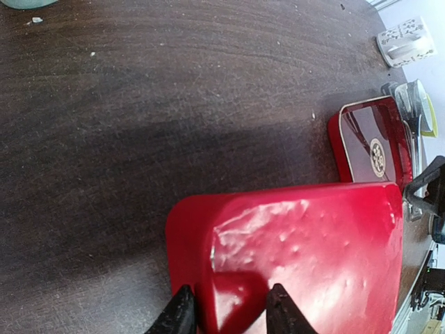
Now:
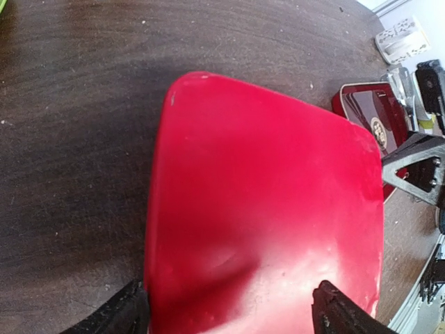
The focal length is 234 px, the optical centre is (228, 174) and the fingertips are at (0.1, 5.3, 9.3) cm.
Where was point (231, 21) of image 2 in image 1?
[214, 36]
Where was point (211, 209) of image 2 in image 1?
out of view
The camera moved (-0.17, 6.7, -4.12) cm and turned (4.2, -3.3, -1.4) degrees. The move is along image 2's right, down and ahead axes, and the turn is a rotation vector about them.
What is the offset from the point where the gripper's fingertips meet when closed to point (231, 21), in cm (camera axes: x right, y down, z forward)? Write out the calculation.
Same point in image 1: (214, 36)
Lens distortion: too large to triangulate
Depth ≈ 21.8 cm
Right of the camera ≈ 0.3 cm
Down from the camera ≈ -16.6 cm
From the fingertips = (right, down, depth) - fingertips = (0.3, -16.6, 21.8) - (0.1, 5.3, 9.3) = (0.2, -21.9, 12.5) cm
Between the fingers? no
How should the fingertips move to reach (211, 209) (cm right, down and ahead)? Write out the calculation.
Same point in image 1: out of view, so can't triangulate
Depth ≈ 10.9 cm
Right of the camera = (x - centre x) · depth / focal length = (211 - 228) · 10.9 / 234 = -0.8 cm
Down from the camera = (y - centre y) · depth / focal length = (209 - 174) · 10.9 / 234 = 1.6 cm
From the fingertips = (right, down, depth) - fingertips = (-0.8, 1.6, 10.9) - (0.1, 5.3, 9.3) = (-0.9, -3.7, 1.6) cm
Between the fingers? no
